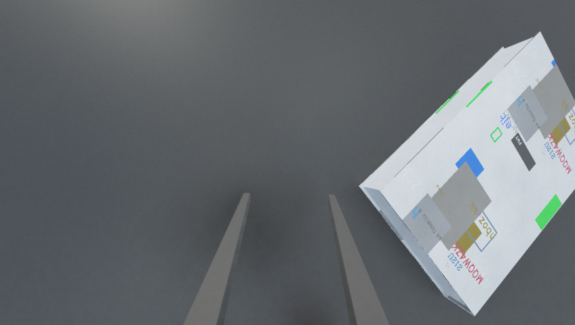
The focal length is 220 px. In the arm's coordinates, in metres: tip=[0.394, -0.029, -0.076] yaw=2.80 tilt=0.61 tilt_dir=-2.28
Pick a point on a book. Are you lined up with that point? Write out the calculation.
Book: pixel (483, 173)
Where the gripper would land if lowered vertically: (282, 191)
Offset right in the image ≈ 0.137 m
Offset up in the image ≈ 0.014 m
Image right, in the arm's axes = (cos(yaw), sin(yaw)) = (cos(2.80), sin(2.80)) = (-0.942, 0.335)
Image up, in the arm's axes = (-sin(yaw), cos(yaw)) = (-0.335, -0.942)
Move = offset right * image right + offset up * image up = 0.137 * (-0.942, 0.335) + 0.014 * (-0.335, -0.942) = (-0.134, 0.033) m
Goal = tip + move = (0.394, -0.029) + (-0.134, 0.033) = (0.260, 0.004) m
Length of the move = sqrt((-0.134)^2 + 0.033^2) = 0.138 m
Lined up (within 0.02 m)? 0.138 >= 0.02, so no
